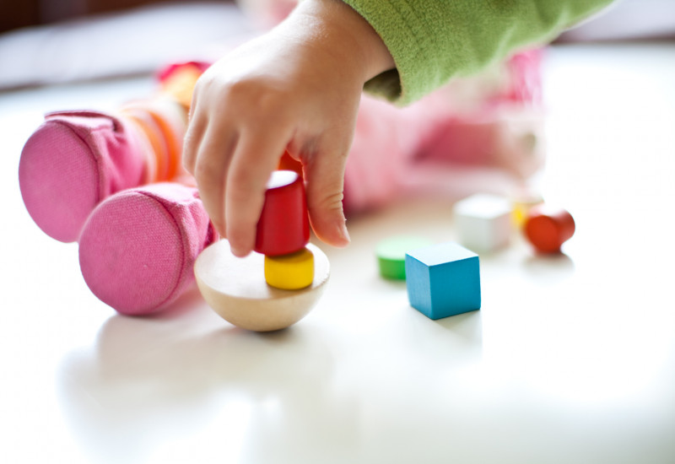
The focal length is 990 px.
### From where this photo was taken, how far away is the white wooden block at pixel <483, 222>? In mm, please. Roughly is fine. Reply in plain English.
The depth of the white wooden block at pixel <483, 222> is 401 mm.

### From where this photo was taken, how far away is the blue wooden cube at pixel <443, 280>? In mm, please. Roughly is fine. Reply in plain English.
The depth of the blue wooden cube at pixel <443, 280> is 342 mm.

### From where this photo was taken, how far away is the red cylinder block at pixel <283, 216>? In mm, please. Roughly is fine. Reply in plain English.
The depth of the red cylinder block at pixel <283, 216> is 318 mm.

### From where this photo was taken, how far away is the wooden toy at pixel <252, 288>? In mm, please. Roughly is fine. Reply in plain English.
The depth of the wooden toy at pixel <252, 288> is 332 mm.

### From where this photo was taken, how far away is pixel <615, 328>? In mm, please. Roughly is fine. Reply in plain English.
The depth of pixel <615, 328> is 333 mm.

